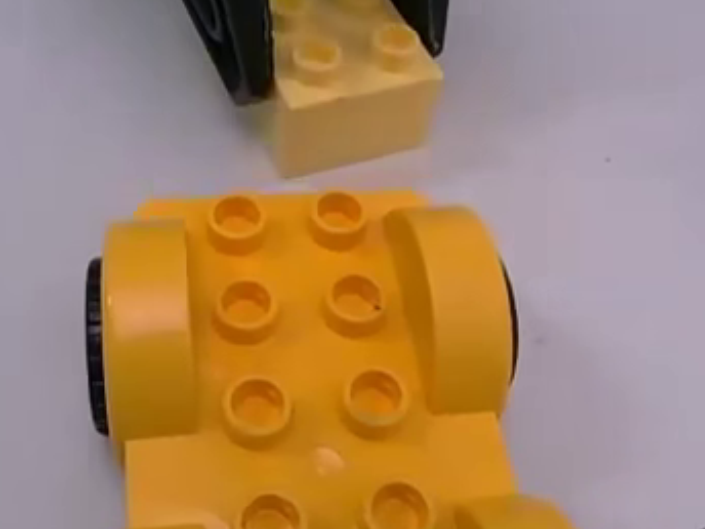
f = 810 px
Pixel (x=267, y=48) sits one hundred forty-six millimetres from the camera.
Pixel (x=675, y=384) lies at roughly one hundred forty-five millimetres from the camera.
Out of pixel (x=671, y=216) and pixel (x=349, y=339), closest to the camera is pixel (x=349, y=339).
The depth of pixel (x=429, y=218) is one hundred twenty-two millimetres.
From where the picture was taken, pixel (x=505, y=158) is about one hundred seventy-three millimetres away.
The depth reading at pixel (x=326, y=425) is one hundred eight millimetres.
